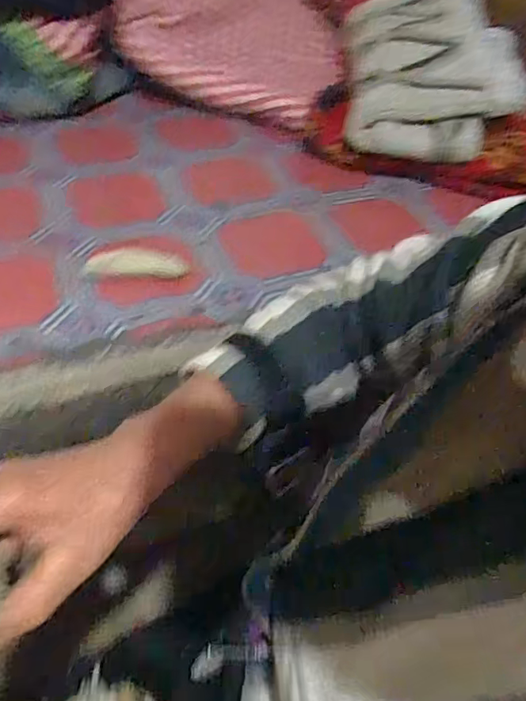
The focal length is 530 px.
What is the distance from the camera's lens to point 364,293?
1.199ft

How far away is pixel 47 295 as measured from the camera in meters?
0.625

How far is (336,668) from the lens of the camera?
25.7 cm

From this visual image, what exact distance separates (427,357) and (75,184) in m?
0.676

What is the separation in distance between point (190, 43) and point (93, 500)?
94.1 cm

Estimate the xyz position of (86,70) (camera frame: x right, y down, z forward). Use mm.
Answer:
(-278, -441, 820)

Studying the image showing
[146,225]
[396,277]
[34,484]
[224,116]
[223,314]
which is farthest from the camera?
[224,116]

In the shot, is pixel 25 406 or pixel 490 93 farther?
pixel 490 93

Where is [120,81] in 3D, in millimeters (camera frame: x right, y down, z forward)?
(-235, -445, 861)

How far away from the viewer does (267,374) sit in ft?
1.214

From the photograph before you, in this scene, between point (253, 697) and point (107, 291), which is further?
point (107, 291)

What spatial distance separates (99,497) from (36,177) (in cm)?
63.2

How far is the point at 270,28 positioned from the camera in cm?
98.5

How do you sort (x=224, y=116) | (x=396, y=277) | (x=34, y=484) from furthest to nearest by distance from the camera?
1. (x=224, y=116)
2. (x=396, y=277)
3. (x=34, y=484)

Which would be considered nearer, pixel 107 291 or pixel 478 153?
pixel 107 291

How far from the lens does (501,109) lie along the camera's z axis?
2.510 feet

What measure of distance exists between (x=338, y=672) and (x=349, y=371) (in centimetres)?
19.1

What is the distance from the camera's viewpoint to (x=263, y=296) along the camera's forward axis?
60.9 cm

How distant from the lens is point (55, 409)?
504 mm

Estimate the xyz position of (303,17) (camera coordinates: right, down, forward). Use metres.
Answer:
(0.079, -0.640, 0.994)

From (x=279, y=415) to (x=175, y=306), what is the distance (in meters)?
0.243

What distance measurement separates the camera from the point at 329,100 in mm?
882

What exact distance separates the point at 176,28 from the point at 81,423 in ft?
2.485
